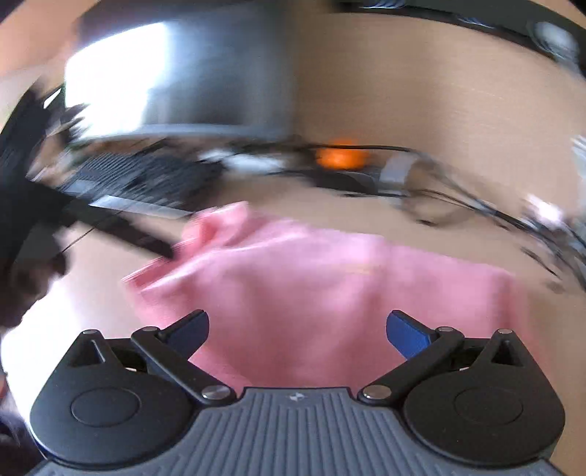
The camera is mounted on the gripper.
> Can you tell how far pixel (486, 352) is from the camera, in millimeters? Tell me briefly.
Relative to the camera, pixel (486, 352) sits at a depth of 66 millimeters.
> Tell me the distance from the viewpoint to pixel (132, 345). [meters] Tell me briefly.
The camera sees pixel (132, 345) at a depth of 0.079 meters.
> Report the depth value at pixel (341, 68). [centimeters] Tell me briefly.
Pixel (341, 68) sits 36.1 centimeters from the camera.
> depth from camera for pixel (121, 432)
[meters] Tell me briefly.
The estimated depth of pixel (121, 432) from the camera is 0.035 meters.
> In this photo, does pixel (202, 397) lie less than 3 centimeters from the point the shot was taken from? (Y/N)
N
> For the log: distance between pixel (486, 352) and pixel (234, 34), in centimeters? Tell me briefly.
Straight-line distance, pixel (486, 352) to pixel (234, 34): 42.5 centimeters.
